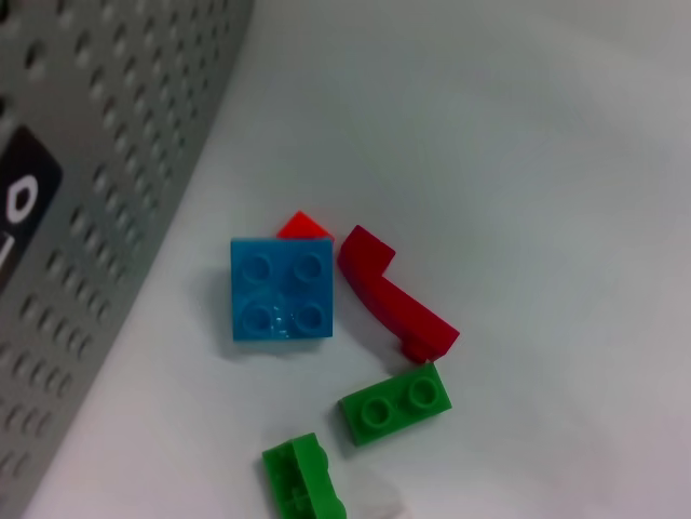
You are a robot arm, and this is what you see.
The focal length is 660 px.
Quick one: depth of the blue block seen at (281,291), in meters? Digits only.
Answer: 0.198
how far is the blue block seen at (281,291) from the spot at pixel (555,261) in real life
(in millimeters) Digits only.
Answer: 97
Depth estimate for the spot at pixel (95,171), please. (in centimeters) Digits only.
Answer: 13.4
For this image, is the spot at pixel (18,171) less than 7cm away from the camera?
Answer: no
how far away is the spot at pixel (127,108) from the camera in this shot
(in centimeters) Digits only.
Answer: 13.9
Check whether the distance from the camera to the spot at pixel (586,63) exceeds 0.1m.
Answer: yes
